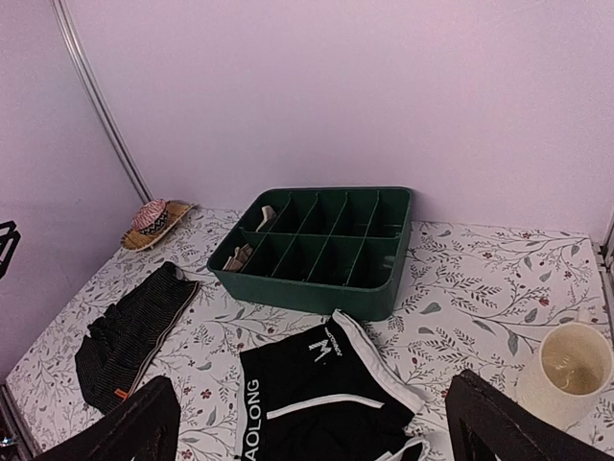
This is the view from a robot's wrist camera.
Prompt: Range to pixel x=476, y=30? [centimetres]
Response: 35.2 centimetres.

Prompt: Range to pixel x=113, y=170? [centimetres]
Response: 85.8 centimetres.

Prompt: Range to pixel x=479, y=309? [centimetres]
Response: 41.0 centimetres.

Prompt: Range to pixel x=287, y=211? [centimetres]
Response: 62.8 centimetres.

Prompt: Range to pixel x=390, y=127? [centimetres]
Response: 50.7 centimetres.

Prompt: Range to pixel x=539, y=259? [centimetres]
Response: 43.6 centimetres.

